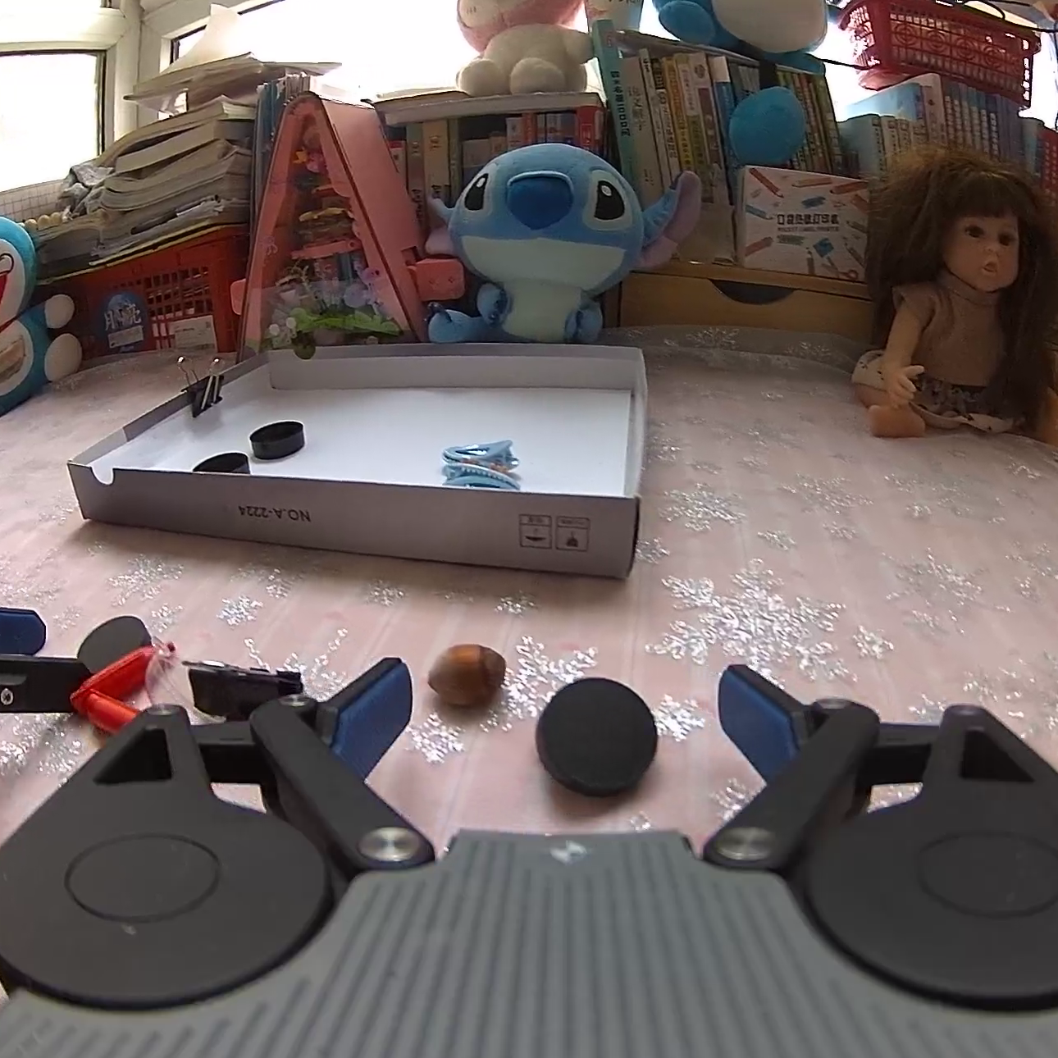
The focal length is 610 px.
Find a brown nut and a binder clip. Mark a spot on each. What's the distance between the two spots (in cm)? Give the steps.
Brown nut: at (466, 675), depth ≈ 17.9 cm
Binder clip: at (206, 386), depth ≈ 36.5 cm
Offset in the image plane ≈ 26.3 cm
Depth offset = 36.5 − 17.9 = 18.6 cm
Total distance = √(offset in the image plane² + depth offset²) = √(26.3² + 18.6²) = 32.2 cm
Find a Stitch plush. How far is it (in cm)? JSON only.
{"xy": [538, 239], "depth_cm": 40.1}
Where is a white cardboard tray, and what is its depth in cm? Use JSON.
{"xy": [382, 534], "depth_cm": 23.9}
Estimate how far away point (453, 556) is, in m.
0.241
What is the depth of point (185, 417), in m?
0.352
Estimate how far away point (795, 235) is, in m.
0.479
